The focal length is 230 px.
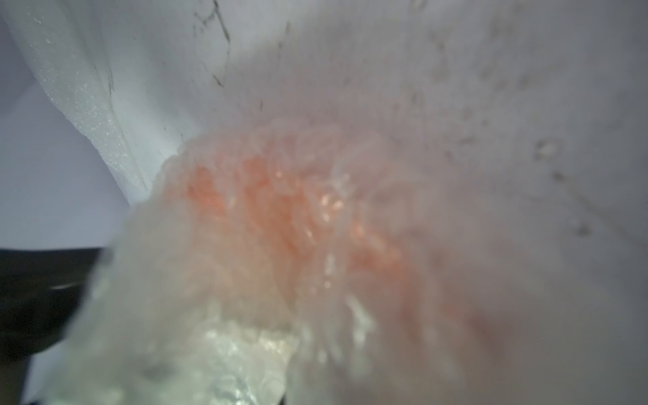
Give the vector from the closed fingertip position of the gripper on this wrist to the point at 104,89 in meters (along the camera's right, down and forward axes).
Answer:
(-0.178, -0.135, 0.091)

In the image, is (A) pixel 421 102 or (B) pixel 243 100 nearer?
(A) pixel 421 102

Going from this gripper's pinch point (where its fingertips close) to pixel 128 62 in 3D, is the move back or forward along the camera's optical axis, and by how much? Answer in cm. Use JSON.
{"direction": "forward", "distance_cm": 3.5}

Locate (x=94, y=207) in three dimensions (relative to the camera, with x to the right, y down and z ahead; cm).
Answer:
(-50.6, 1.7, 50.8)

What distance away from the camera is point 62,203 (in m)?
0.468

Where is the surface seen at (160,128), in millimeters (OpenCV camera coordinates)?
(-100, -42, 142)

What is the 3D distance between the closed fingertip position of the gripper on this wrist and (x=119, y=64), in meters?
0.184

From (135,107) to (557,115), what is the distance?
0.208m

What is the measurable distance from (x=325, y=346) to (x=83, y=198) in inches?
26.52

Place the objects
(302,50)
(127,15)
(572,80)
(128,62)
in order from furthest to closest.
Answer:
(128,62) > (127,15) > (302,50) > (572,80)

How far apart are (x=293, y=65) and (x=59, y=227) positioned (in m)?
0.685

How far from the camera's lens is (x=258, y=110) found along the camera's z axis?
7.7cm

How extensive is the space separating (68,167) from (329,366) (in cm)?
66.2

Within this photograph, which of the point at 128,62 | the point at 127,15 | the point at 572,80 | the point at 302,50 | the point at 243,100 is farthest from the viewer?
the point at 128,62

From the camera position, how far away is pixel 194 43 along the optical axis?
0.275 feet

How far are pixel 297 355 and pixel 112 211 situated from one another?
0.676 meters

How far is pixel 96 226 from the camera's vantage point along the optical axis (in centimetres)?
52.0

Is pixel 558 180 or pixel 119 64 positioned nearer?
pixel 558 180

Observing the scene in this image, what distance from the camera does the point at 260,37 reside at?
0.064 meters

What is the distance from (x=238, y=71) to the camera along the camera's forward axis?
76mm

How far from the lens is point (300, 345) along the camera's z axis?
0.063 metres

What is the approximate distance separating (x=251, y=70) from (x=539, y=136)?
7.3cm

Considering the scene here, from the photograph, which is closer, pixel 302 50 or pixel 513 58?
pixel 513 58

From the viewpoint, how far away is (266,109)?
0.075 metres

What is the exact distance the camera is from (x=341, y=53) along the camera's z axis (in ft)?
0.172

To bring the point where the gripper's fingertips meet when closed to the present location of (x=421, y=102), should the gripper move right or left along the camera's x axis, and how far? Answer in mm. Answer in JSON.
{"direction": "right", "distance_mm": 20}

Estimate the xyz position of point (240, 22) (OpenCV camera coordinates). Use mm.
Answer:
(-23, -48, 66)
